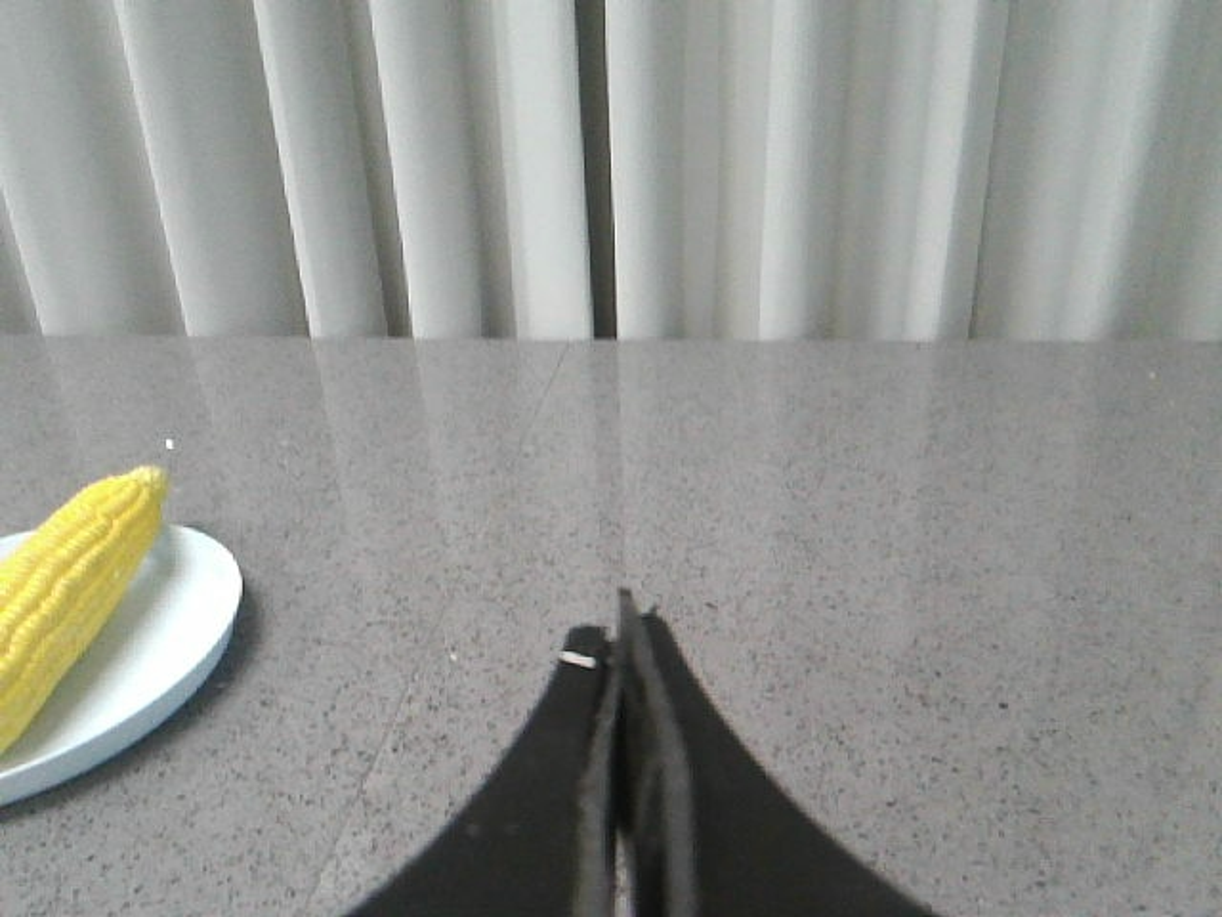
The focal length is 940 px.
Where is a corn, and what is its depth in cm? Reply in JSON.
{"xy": [69, 572], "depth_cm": 39.8}
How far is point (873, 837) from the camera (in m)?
0.314
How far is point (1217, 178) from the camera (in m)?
0.675
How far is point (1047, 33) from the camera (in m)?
0.649
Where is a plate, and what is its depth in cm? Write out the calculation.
Location: (163, 640)
Edges: (53, 786), (225, 547)
Apparent span = sqrt((225 - 53)^2 + (786 - 547)^2) = 294 px
True span ≈ 13.2 cm
Distance = focal length * true span / apparent span = 940 * 13.2 / 294 = 42.2 cm
